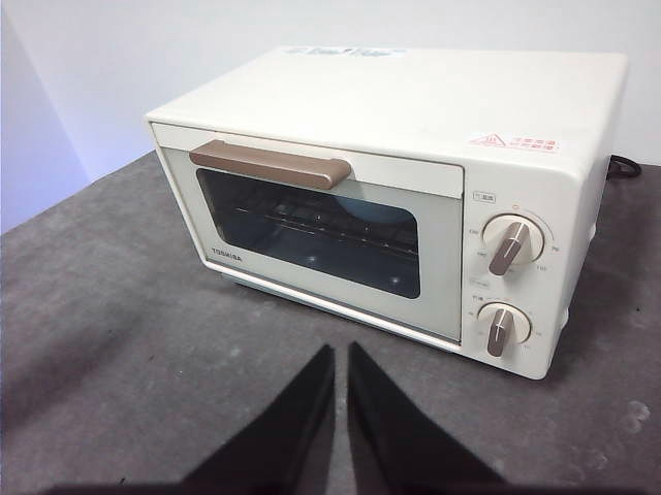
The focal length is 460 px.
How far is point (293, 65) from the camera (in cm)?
47.7
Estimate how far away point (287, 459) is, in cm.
7.2
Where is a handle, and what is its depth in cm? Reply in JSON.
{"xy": [274, 165], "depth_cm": 33.2}
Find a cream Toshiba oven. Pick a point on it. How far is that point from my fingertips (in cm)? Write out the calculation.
Where the fingertips would meet: pixel (342, 357), depth ≈ 12.3 cm
Cream Toshiba oven: pixel (409, 193), depth ≈ 31.3 cm
Ahead = object depth − fingertip depth = 31.3 − 12.3 = 19.0 cm
Right of the fingertips ≈ 4.7 cm
Down from the fingertips ≈ -6.5 cm
Straight-line distance = √(ahead² + right² + down²) = √(19.0² + 4.7² + (-6.5)²) = 20.6 cm
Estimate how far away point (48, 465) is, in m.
0.378
